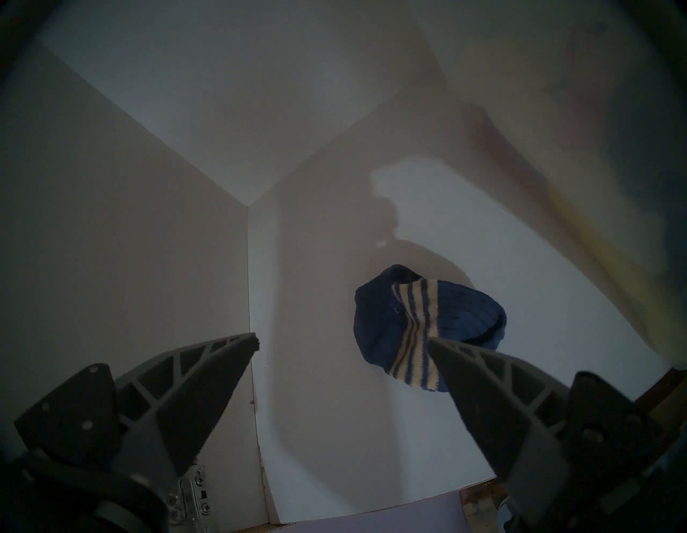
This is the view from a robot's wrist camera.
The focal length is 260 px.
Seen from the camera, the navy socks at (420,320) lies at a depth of 19 centimeters.
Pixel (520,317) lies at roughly 20 centimeters from the camera.
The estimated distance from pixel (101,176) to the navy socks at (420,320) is 39 centimeters.
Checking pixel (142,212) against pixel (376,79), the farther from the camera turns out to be pixel (376,79).
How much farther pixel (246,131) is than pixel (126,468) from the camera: 38 centimeters.
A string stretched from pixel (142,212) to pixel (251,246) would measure 19 centimeters.
